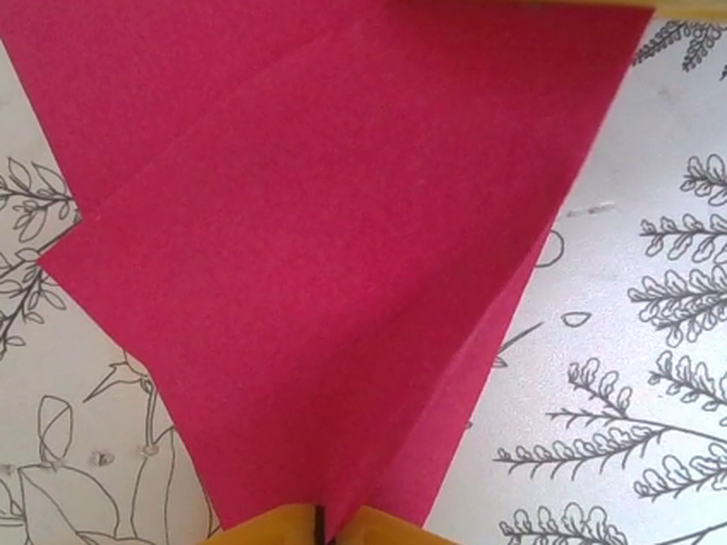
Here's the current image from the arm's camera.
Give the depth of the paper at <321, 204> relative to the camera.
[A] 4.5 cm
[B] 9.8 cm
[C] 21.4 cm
[B]
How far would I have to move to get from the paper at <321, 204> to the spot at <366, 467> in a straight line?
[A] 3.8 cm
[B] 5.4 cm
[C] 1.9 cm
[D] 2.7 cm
[A]
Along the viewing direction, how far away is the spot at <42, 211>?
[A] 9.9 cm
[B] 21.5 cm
[A]
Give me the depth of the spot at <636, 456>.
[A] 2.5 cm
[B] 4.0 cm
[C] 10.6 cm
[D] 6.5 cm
[C]
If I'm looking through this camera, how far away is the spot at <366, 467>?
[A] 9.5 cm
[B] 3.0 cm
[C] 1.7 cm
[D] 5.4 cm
[A]
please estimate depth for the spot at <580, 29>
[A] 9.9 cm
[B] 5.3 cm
[A]
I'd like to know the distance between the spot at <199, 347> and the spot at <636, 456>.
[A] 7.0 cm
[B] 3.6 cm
[A]
